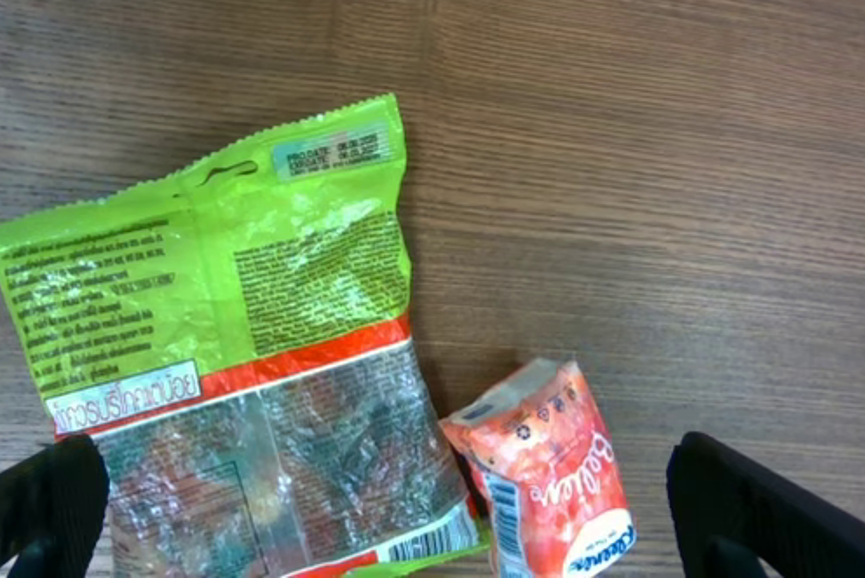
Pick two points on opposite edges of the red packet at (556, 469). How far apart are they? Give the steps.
Actual size: about 4.7 cm
Edge pixels: (486, 496), (612, 449)
Size in pixels = sqrt((612 - 486)^2 + (496 - 449)^2) = 134 px
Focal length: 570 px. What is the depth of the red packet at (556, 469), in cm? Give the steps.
Distance = focal length * actual size / size in pixels = 570 * 4.7 / 134 = 20.0 cm
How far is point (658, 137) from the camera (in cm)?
24.1
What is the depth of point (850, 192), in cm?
25.8
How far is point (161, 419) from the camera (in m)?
0.178
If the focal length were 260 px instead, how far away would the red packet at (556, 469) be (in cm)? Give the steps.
Distance = focal length * actual size / size in pixels = 260 * 4.7 / 134 = 9.1 cm
